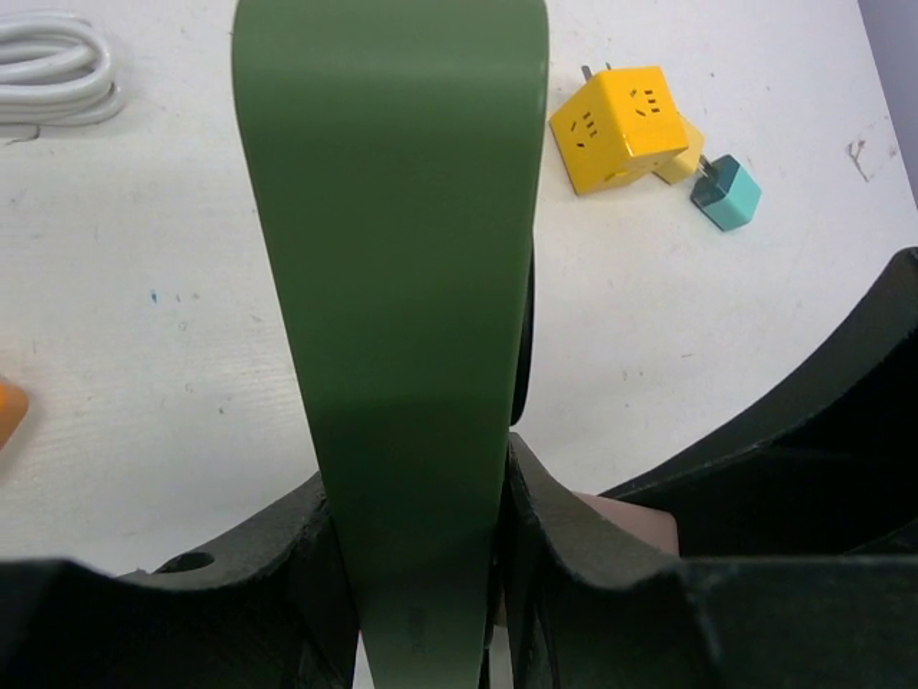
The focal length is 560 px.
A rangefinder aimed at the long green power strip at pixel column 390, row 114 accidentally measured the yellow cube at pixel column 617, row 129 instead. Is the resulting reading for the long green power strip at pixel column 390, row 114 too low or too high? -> too high
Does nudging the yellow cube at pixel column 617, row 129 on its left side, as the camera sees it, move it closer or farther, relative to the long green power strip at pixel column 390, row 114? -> farther
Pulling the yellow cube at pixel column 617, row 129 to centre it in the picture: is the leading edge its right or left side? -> left
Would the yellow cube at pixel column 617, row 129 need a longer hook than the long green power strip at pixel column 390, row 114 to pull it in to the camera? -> yes
